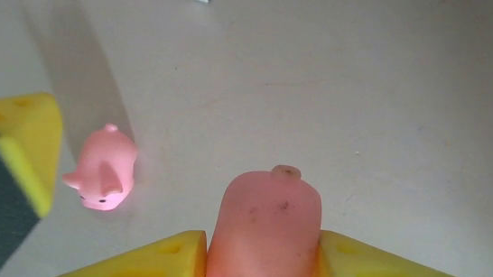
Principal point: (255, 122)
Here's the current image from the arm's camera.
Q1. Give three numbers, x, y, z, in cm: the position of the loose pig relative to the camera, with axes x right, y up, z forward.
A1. [-8.3, -2.5, 18.9]

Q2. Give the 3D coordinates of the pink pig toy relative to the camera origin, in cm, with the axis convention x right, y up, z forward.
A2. [0.2, -2.6, 8.4]

